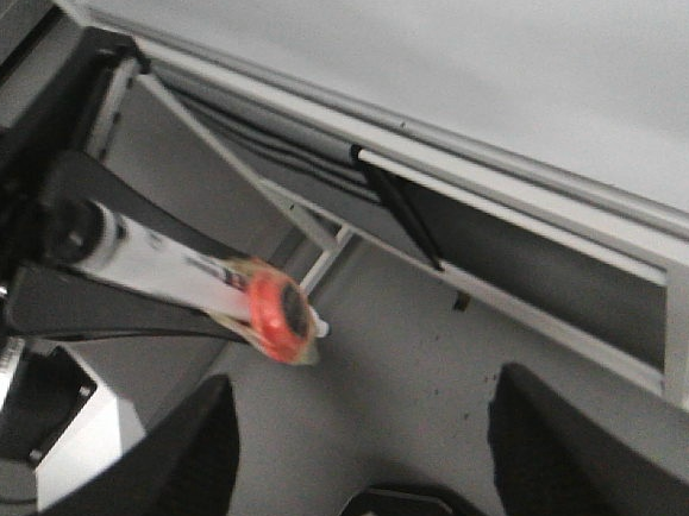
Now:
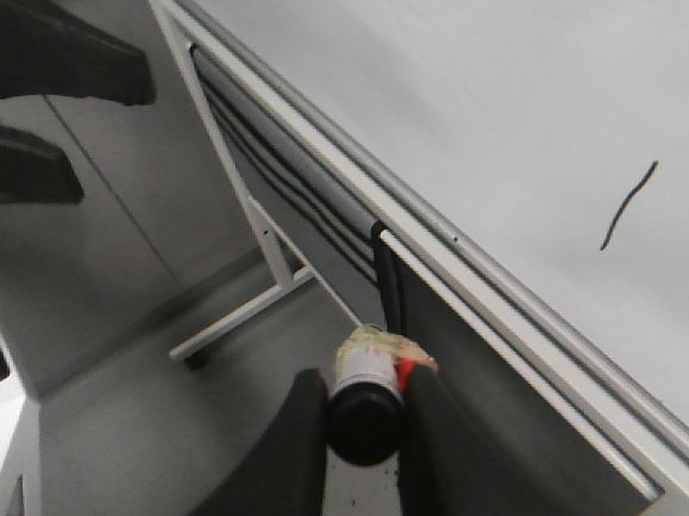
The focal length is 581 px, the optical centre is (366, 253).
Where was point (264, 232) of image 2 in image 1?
[291, 208]
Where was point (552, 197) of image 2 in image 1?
[437, 43]
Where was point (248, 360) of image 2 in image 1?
[327, 328]
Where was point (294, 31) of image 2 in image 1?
[199, 2]
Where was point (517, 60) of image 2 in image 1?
out of view
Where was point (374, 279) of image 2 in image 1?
[378, 201]
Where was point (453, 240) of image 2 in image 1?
[401, 126]
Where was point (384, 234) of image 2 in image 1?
[362, 154]
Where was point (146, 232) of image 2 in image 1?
hidden
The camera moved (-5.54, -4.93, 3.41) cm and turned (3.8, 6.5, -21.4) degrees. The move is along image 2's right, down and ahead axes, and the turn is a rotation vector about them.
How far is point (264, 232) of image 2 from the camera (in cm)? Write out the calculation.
Match in image 1: (291, 208)
Lens distortion: small
With the camera's turn undone = (291, 208) rotated by (-3.8, -6.5, 21.4) degrees = (240, 208)
Disparity in x = 240 - 264 = -24 px
Pixels from centre = 240 - 366 = -126 px
Depth = (focal length · move right - pixels from centre · move ahead) / disparity = (581 · (-5.54) - (-126) · 3.41) / (-24) = (-3218.74 - (-429.66)) / (-24) = -2789.08 / (-24) = 116.2 cm
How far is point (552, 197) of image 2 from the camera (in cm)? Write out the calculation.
Match in image 1: (437, 43)
Lens distortion: small
With the camera's turn undone = (437, 43) rotated by (-3.8, -6.5, 21.4) degrees = (434, 114)
Disparity in x = 434 - 552 = -118 px
Pixels from centre = 434 - 366 = 68 px
Depth = (focal length · move right - pixels from centre · move ahead) / disparity = (581 · (-5.54) - 68 · 3.41) / (-118) = (-3218.74 - 231.88) / (-118) = -3450.62 / (-118) = 29.2 cm
